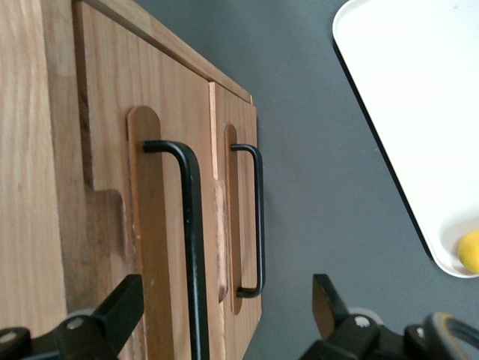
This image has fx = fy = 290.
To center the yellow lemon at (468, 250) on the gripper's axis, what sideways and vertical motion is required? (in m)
right: 0.273 meters; down: 0.052 meters
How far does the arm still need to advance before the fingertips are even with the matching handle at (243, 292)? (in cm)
~15.5 centimeters
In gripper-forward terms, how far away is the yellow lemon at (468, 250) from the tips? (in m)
~0.176 meters
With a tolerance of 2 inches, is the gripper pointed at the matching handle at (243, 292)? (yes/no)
no
